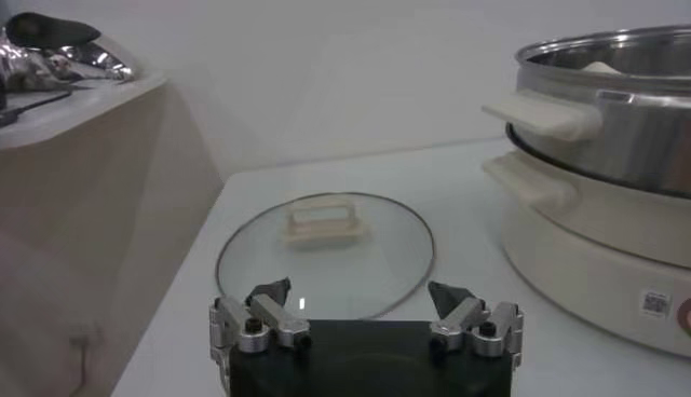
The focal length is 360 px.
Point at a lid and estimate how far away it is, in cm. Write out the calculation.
Location: (325, 259)
Opposite edges: (219, 255), (433, 255)
Size in the image = 433 − 219 = 214 px
Actual size ≈ 28.1 cm
Depth = focal length × actual size ÷ size in the image = 360 × 28.1 ÷ 214 = 47.3 cm
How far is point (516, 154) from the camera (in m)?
0.33
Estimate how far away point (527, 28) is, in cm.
62.8
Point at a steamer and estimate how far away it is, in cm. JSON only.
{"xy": [615, 129], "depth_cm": 24.0}
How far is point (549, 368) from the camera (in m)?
0.30
